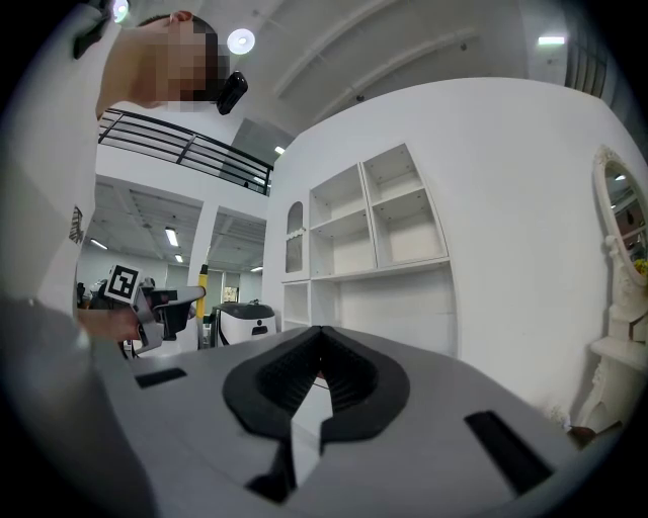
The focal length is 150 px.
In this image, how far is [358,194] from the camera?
1049 mm

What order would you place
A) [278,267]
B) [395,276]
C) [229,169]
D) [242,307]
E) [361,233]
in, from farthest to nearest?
[229,169] → [278,267] → [242,307] → [361,233] → [395,276]

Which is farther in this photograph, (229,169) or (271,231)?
(229,169)

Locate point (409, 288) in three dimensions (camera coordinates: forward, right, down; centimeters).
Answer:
(75.6, 47.2, 19.2)

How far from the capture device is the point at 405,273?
0.786 meters

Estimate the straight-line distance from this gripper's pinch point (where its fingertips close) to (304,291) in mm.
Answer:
1085

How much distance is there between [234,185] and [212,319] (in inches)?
73.82

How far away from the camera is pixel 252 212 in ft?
7.177

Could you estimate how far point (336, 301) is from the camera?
1027 mm

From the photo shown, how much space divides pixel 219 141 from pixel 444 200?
10.926 ft

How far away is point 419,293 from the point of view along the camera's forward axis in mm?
712

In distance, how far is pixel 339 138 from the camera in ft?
4.566

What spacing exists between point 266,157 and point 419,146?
4863 mm

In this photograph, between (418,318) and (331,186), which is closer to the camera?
(418,318)

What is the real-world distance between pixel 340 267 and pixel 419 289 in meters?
0.523

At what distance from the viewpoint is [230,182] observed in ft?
6.504

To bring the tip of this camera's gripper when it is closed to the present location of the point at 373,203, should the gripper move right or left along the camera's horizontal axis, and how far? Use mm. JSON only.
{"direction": "right", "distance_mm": 252}

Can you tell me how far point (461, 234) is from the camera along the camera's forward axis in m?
0.605

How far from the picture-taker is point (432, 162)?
2.401ft

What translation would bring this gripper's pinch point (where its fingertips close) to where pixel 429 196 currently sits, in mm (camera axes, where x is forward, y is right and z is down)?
(423, 445, -288)

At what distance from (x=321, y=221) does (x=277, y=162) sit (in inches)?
88.96

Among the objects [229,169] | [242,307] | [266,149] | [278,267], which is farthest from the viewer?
[266,149]

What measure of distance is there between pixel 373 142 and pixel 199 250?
7.219 feet

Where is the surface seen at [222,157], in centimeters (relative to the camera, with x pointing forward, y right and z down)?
(218.5, -182.1, -174.7)

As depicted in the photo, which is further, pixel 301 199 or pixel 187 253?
pixel 187 253

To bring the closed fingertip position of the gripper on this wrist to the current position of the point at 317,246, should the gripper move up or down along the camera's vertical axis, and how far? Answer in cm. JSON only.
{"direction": "up", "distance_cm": 10.2}

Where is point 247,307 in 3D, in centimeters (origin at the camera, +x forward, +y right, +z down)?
(129.7, -70.5, 49.9)
